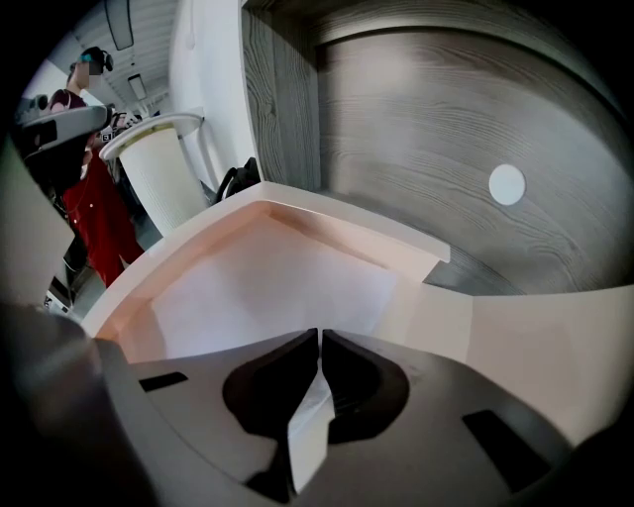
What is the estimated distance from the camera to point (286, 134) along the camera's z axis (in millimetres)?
201

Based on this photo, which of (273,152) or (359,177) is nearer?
(273,152)

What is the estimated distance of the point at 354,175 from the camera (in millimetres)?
249

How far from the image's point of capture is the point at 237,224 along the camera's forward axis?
15.3 centimetres

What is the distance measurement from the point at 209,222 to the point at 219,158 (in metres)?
0.974

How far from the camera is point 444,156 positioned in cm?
13.5

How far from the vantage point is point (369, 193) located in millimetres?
248

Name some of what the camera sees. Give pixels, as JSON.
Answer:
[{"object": "sheet", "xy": [276, 297]}]

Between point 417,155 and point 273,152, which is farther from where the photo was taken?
point 273,152

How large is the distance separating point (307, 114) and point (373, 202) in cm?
19.6

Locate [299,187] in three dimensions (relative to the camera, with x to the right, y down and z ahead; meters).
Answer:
(-0.037, -0.130, 0.278)

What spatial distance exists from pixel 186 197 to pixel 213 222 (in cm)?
91.6

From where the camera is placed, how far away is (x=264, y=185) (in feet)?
0.580

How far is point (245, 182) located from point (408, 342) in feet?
1.429

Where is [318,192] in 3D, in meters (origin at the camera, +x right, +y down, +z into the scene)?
(0.000, -0.133, 0.312)

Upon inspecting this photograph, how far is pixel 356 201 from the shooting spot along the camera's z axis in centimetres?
27.8

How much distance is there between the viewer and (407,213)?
217mm

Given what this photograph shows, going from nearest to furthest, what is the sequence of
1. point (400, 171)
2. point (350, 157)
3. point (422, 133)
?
point (422, 133), point (400, 171), point (350, 157)
